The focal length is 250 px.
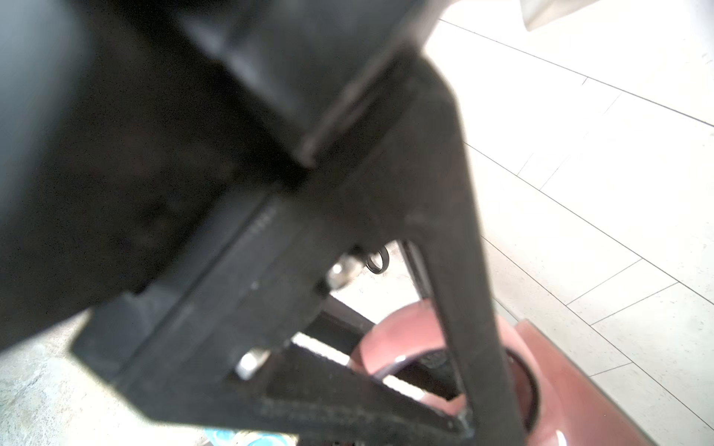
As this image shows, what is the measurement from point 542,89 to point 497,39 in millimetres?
91

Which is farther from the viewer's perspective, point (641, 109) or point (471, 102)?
point (471, 102)

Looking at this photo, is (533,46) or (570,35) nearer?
(570,35)

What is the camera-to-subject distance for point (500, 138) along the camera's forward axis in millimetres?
391

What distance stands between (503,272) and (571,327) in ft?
0.396

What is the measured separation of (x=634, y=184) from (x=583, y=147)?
6.6 centimetres

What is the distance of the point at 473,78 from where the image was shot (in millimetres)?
390

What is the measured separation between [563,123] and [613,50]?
0.244 feet

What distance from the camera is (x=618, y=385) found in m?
0.384

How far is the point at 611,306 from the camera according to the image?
0.354 meters

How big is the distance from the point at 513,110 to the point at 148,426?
636mm

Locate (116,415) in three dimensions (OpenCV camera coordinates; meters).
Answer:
(-0.296, 0.215, 0.321)

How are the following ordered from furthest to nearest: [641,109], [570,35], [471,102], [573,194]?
[471,102] → [573,194] → [570,35] → [641,109]

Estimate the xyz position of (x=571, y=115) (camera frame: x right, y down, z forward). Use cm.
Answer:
(28.4, -14.2, 31.4)

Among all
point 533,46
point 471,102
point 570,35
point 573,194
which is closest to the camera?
point 570,35

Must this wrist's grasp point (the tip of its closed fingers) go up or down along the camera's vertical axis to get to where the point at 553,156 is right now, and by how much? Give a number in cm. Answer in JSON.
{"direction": "up", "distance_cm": 15.3}

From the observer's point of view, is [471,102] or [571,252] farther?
[471,102]

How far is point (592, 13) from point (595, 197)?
0.637 feet

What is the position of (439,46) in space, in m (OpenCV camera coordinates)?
(0.155, -0.295, 0.416)

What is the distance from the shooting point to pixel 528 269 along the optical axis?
427mm

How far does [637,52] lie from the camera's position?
0.840ft

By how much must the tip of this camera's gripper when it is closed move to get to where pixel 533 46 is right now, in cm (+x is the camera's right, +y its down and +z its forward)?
(23.9, -27.8, 22.4)

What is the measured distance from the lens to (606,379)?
394 millimetres

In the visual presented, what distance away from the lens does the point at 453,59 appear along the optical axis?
15.95 inches

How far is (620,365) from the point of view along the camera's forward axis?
14.66 inches

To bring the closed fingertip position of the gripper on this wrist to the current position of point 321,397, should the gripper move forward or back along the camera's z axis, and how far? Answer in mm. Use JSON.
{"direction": "back", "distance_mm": 45}

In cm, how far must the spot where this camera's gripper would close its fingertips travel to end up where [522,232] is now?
43.4
